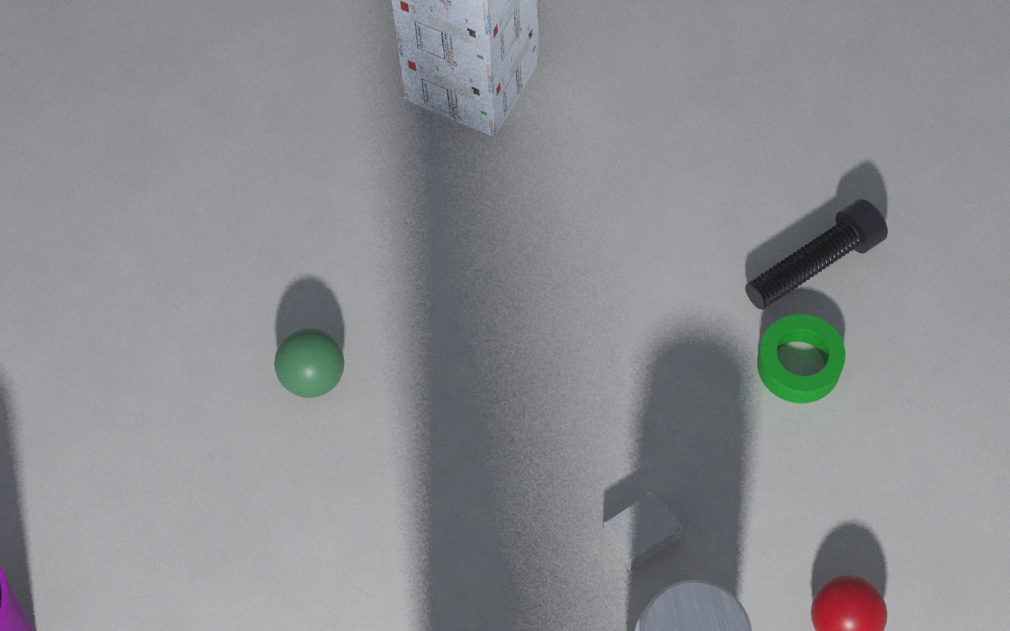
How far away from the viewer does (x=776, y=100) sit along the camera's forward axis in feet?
3.808

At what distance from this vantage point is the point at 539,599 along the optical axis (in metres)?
1.014

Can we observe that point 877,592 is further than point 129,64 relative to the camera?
No

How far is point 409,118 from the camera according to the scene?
3.811 ft

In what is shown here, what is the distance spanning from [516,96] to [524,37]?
2.08 inches

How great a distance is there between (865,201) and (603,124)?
0.183 m

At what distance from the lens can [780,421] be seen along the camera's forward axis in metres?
1.060

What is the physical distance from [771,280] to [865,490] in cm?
14.2

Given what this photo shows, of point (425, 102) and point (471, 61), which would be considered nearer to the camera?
point (471, 61)

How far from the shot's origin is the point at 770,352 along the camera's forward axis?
1059mm

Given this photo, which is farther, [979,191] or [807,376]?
[979,191]

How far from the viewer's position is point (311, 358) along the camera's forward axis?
104.0 cm

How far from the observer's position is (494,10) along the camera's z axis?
3.400 feet

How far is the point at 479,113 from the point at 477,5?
0.121 metres

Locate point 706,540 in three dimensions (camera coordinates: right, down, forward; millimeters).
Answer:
(120, 134, 1028)

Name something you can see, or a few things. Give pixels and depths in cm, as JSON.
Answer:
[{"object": "bolt", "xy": [821, 252], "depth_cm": 108.4}]

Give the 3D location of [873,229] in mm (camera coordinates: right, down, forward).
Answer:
(232, -54, 1086)

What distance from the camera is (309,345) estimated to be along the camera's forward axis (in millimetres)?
1043
